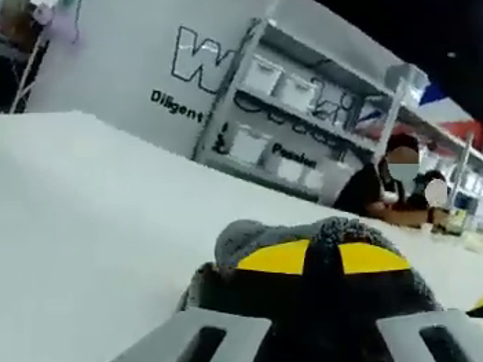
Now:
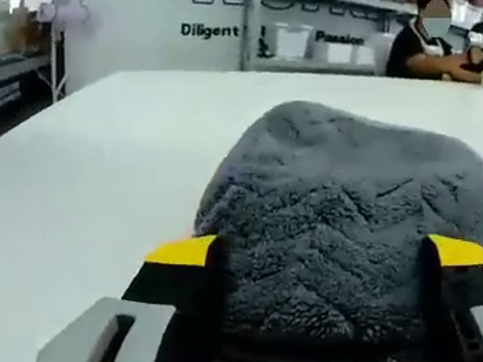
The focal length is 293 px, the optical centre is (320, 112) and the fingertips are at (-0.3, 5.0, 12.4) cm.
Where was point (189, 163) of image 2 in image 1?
[140, 239]
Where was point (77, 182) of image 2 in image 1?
[38, 219]
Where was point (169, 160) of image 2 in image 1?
[123, 233]
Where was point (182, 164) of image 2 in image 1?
[134, 239]
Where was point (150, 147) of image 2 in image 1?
[106, 213]
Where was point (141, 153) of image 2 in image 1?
[97, 215]
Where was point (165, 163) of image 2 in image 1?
[119, 234]
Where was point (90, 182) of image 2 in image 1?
[49, 224]
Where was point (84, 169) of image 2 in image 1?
[45, 209]
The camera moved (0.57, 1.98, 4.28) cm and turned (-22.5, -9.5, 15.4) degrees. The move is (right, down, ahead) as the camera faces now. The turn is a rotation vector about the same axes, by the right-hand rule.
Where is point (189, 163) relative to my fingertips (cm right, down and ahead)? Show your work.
In image 1: (140, 239)
Lens distortion: too large to triangulate
Estimated depth: about 27.2 cm
Right of the camera: about -13.3 cm
Down from the camera: about 5.1 cm
Offset = (right, down, depth) - fingertips = (-13.3, 5.1, 27.2) - (-0.3, 5.0, 12.4) = (-13.0, 0.1, 14.8) cm
Would closing now pinch that exact spot? no
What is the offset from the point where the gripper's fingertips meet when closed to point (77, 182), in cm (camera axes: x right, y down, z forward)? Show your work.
In image 1: (38, 219)
Lens distortion: too large to triangulate
Estimated depth: about 19.1 cm
Right of the camera: about -22.0 cm
Down from the camera: about 6.3 cm
Offset = (right, down, depth) - fingertips = (-22.0, 6.3, 19.1) - (-0.3, 5.0, 12.4) = (-21.7, 1.3, 6.7) cm
Would closing now pinch that exact spot? no
